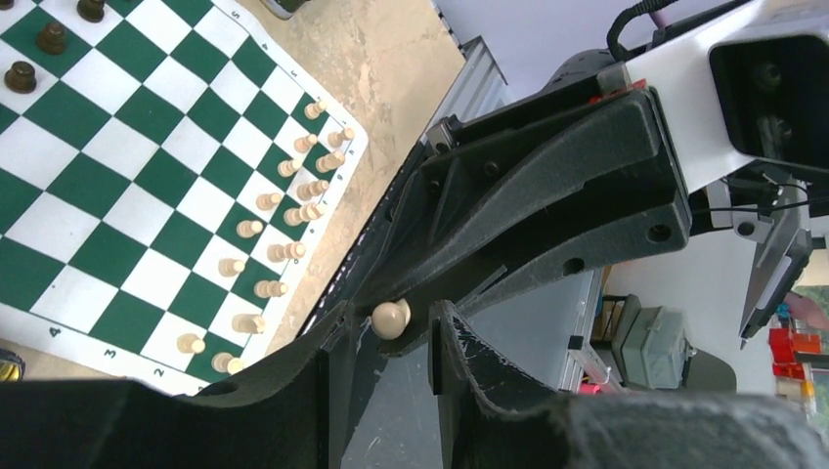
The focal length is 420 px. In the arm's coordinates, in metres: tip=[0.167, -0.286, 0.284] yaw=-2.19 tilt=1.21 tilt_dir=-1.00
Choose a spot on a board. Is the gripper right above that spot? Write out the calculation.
Board: pixel (156, 126)
Spot straight below the gripper: (395, 309)
Gap right in the image ≈ -0.033 m
Gap up in the image ≈ 0.156 m
Image right, in the arm's axes = (cos(yaw), sin(yaw)) = (cos(-2.19), sin(-2.19)) = (-0.580, -0.814)
Image up, in the arm's axes = (-sin(yaw), cos(yaw)) = (0.814, -0.580)
Move = gap right × image right + gap up × image up = -0.033 × (-0.580, -0.814) + 0.156 × (0.814, -0.580) = (0.146, -0.064) m
Target = tip + move = (0.167, -0.286) + (0.146, -0.064) = (0.313, -0.350) m
Length of the move = √(0.146² + (-0.064)²) = 0.159 m
Lined up (within 0.02 m)? 0.159 ≥ 0.02, so no
